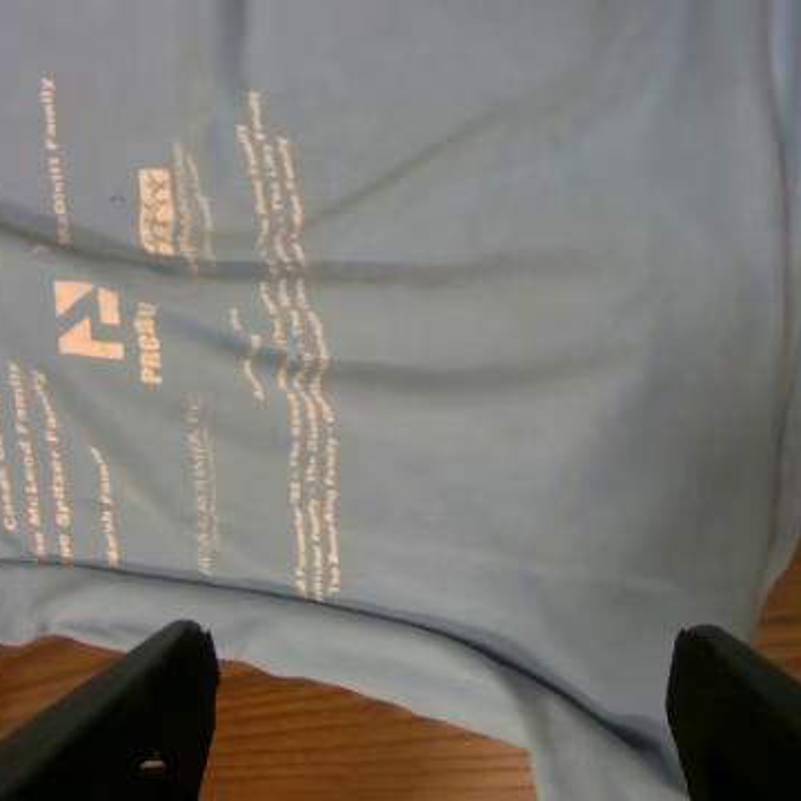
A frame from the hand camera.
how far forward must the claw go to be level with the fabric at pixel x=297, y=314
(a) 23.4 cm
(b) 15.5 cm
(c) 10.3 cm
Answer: a
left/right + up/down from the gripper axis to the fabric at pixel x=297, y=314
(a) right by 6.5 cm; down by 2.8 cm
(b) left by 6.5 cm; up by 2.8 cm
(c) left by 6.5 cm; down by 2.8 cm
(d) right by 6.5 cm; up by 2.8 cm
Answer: c
